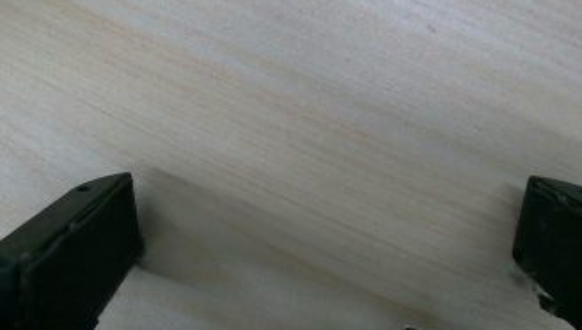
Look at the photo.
Question: What depth would a depth sensor at the camera report for point x=316, y=268, in millimetres? Leave out the unit.
Answer: 97

Question: So how far away from us is point x=210, y=291 in this picture, in millimetres? Leave out the unit.
Answer: 98

Question: how far away is point x=391, y=178 from the camera in this shot
I need it in millimetres. Leave out the unit.
Answer: 96

Question: Judging from the image, how far is point x=4, y=54 from point x=391, y=178, in millimetres? Leave out the unit.
Answer: 101

